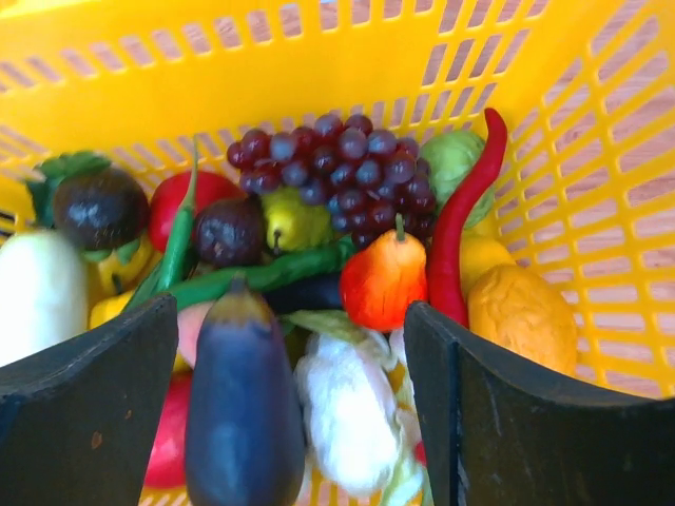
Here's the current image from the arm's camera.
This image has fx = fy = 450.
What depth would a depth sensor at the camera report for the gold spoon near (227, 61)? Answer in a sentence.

I can't see the gold spoon here.

From where this photo was taken, how far away is the cream-white vegetable near (34, 300)? Tell me briefly.

Around 11.1 inches.

Do you have the orange-red fruit in sight? Answer yes or no.

yes

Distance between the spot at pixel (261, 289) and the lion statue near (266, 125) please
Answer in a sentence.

I can't tell, because I don't see any lion statue.

If I'm looking through this camera, how far away is the dark eggplant near (245, 406)? Answer in a sentence.

It's roughly 9.6 inches from the lens.

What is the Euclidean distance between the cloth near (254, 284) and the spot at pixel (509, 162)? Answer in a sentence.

I'd need a view that shows the cloth, and this one doesn't.

The spot at pixel (131, 421) is less than 6.6 inches from camera, true? Answer yes or no.

yes

Taking depth into account, what's the distance between the spot at pixel (272, 383) and the spot at pixel (521, 231)? Tell me briefly.

approx 8.0 inches

